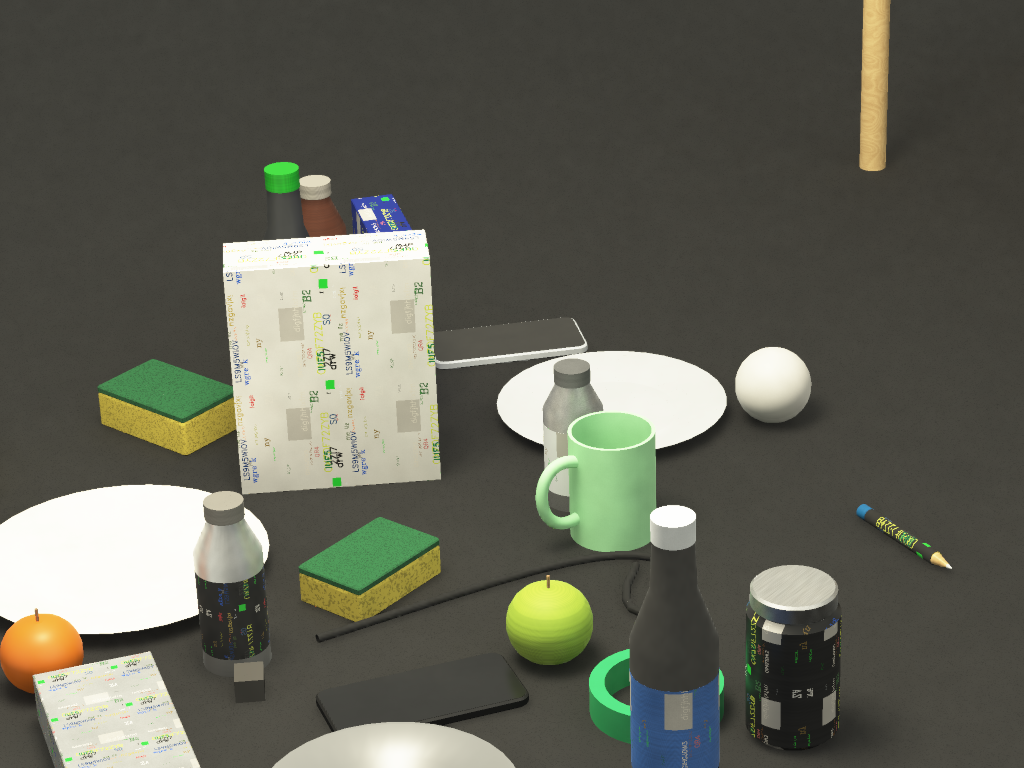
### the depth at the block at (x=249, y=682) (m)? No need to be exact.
~2.0 meters

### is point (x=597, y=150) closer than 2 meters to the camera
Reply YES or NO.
NO

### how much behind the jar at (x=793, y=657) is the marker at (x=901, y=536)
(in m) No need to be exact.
~0.3 meters

